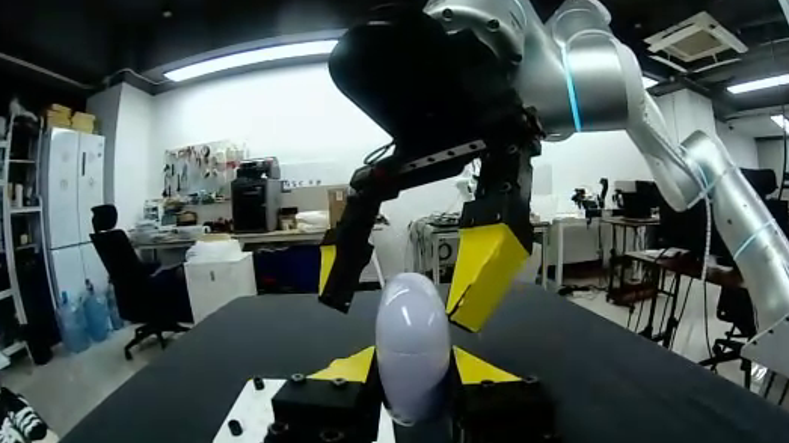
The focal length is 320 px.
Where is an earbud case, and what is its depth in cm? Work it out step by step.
Pixel: (412, 336)
Edges: (376, 348), (450, 348)
Size in the image = 450 - 376 = 74 px
Physical size ≈ 2.4 cm
Distance = focal length × physical size / size in the image = 320 × 2.4 / 74 = 10.4 cm
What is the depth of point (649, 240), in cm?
259.4
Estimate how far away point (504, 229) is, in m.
0.113
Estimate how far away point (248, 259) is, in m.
2.114
